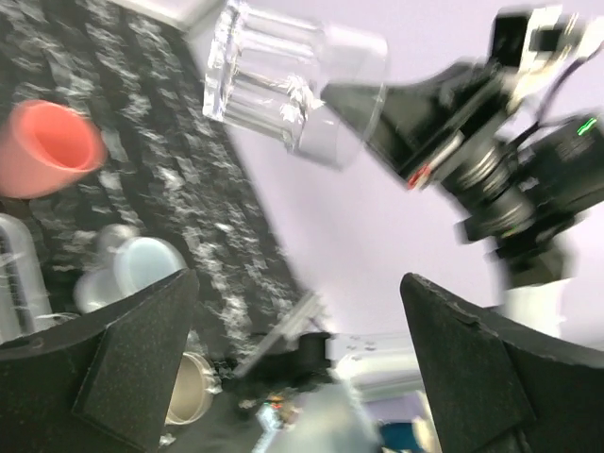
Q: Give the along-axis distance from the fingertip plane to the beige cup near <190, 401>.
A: approx. 1.9 inches
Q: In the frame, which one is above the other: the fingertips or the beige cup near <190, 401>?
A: the fingertips
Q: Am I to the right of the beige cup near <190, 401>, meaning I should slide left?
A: yep
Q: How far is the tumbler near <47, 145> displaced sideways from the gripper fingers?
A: left: 11.5 inches
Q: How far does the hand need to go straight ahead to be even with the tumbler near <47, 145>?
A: approx. 10.2 inches
